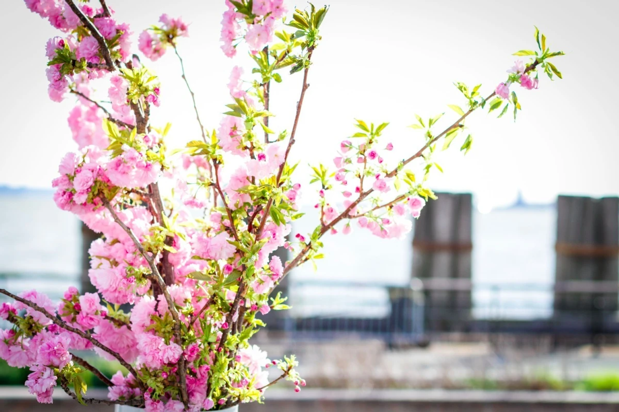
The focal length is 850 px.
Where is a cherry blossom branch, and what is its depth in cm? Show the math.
Location: (371, 190)
Edges: (270, 290), (536, 61)
Size in pixels = √((536 − 270)² + (290 − 61)²) = 351 px
Actual size ≈ 45.1 cm
Depth = focal length × actual size ÷ size in pixels = 850 × 45.1 ÷ 351 = 109.2 cm
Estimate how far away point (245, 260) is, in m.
0.99
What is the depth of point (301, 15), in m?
1.00
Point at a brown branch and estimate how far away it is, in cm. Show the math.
Location: (164, 291)
Edges: (103, 197), (186, 402)
Size in pixels = √((186 − 103)² + (402 − 197)²) = 221 px
Actual size ≈ 26.8 cm
Depth = focal length × actual size ÷ size in pixels = 850 × 26.8 ÷ 221 = 103.1 cm
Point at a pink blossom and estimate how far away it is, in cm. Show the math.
Location: (41, 383)
Edges: (38, 365), (44, 402)
Size in pixels = √((44 − 38)² + (402 − 365)²) = 37 px
Actual size ≈ 4.4 cm
Depth = focal length × actual size ÷ size in pixels = 850 × 4.4 ÷ 37 = 101.1 cm
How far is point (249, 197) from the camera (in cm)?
102.2
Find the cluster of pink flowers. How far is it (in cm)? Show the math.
Location: (161, 36)
Edges: (141, 51), (182, 21)
Size in pixels = √((182 − 141)² + (51 − 21)²) = 51 px
Actual size ≈ 6.5 cm
Depth = focal length × actual size ÷ size in pixels = 850 × 6.5 ÷ 51 = 108.3 cm
